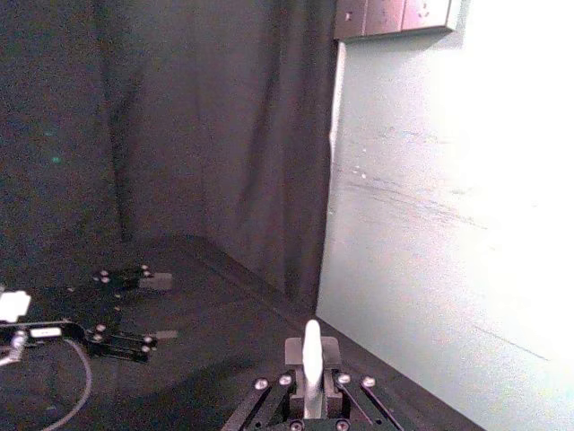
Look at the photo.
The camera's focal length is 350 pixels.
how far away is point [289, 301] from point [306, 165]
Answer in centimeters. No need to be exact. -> 36
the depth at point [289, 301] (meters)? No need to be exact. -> 0.59
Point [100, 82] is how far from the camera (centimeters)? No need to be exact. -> 63
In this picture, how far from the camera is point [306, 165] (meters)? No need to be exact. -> 0.83
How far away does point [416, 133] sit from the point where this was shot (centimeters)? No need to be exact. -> 70
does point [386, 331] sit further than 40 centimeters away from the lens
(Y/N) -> Y
